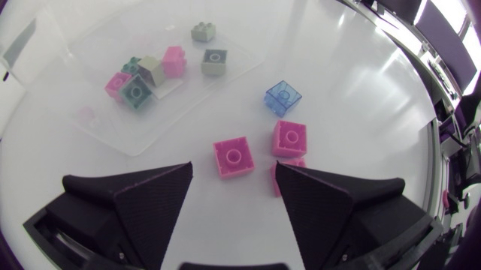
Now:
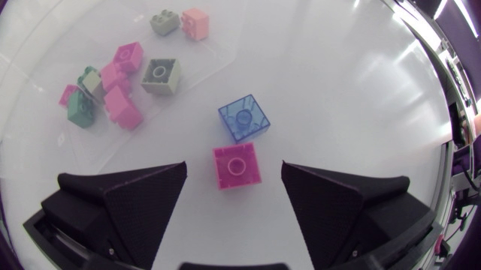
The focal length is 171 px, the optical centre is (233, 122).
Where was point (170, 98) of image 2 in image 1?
[221, 83]
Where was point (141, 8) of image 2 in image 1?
[171, 20]
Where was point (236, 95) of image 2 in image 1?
[270, 83]
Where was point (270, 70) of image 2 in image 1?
[289, 68]
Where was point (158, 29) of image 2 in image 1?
[200, 36]
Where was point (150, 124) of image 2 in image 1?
[207, 101]
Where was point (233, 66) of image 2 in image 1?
[263, 65]
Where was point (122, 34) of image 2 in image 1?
[158, 37]
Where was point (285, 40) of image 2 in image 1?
[295, 50]
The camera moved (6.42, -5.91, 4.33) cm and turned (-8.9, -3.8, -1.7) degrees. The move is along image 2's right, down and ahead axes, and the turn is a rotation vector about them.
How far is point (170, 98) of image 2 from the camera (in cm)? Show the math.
Match in image 1: (221, 83)
Lens distortion: small
With the camera's turn undone = (221, 83) rotated by (8.9, 3.8, 1.7) degrees = (234, 54)
Disparity in x = 234 − 170 = 64 px
Pixels from centre = 234 − 233 = 1 px
Depth = (focal length × move right − pixels from centre × move ahead) / disparity = (171 × 6.42 − 1 × 4.33) / 64 = (1097.82 − 4.33) / 64 = 1093.49 / 64 = 17.1 cm
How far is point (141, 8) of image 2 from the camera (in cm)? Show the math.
Match in image 1: (171, 20)
Lens distortion: too large to triangulate
Depth ≈ 23.6 cm
